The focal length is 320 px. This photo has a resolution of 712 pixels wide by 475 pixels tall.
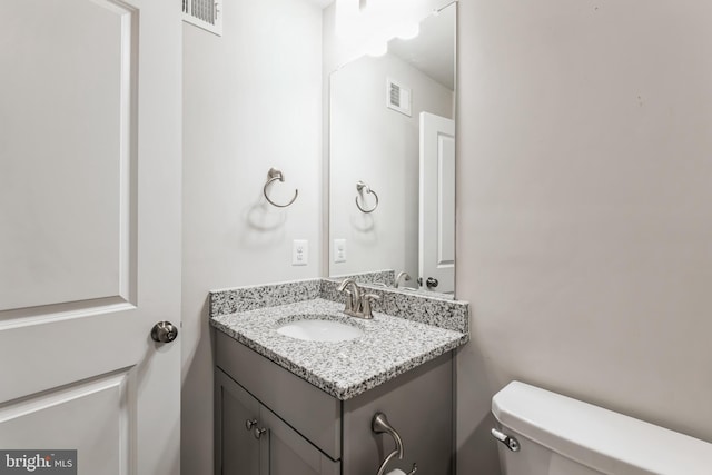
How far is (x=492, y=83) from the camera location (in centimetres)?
100

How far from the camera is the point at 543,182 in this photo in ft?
2.94

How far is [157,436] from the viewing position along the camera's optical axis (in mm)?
937

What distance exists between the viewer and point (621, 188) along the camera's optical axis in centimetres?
77

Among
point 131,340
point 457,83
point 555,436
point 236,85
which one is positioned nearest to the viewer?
point 555,436

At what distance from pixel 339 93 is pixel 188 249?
0.97 m

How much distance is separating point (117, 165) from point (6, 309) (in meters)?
0.41

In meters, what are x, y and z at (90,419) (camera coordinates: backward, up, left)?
(-0.83, -0.48, 0.70)

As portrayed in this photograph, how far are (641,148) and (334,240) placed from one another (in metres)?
1.14

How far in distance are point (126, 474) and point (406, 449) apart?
797 millimetres

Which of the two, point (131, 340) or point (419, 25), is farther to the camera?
point (419, 25)

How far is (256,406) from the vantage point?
1.00 meters

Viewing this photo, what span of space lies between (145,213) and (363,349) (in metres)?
0.74

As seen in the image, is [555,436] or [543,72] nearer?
[555,436]

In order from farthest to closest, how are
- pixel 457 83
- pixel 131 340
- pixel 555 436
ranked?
pixel 457 83 → pixel 131 340 → pixel 555 436

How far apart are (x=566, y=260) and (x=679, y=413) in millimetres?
392

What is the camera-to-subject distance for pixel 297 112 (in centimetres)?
149

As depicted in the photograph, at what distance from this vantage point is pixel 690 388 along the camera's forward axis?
70 centimetres

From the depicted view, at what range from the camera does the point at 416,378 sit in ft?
3.02

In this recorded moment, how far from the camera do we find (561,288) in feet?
2.84

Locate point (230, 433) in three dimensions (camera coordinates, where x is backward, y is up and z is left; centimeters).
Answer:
(-115, -71, 46)

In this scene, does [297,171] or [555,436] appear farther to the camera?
[297,171]

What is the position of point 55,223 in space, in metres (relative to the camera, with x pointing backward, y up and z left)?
(-0.77, 0.04, 0.73)
